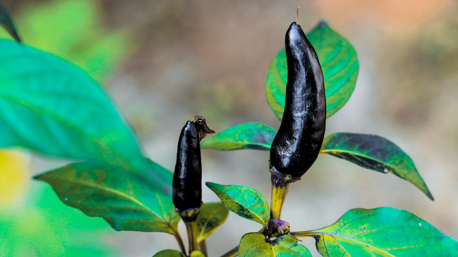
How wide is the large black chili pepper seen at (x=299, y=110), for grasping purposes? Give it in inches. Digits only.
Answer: 0.4
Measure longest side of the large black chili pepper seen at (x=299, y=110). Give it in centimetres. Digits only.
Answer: 3.8
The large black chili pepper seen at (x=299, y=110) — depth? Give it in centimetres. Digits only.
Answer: 15.7
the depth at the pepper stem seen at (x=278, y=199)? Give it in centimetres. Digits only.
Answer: 17.8
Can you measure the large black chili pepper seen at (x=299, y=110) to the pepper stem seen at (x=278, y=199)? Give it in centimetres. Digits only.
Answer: 3.1
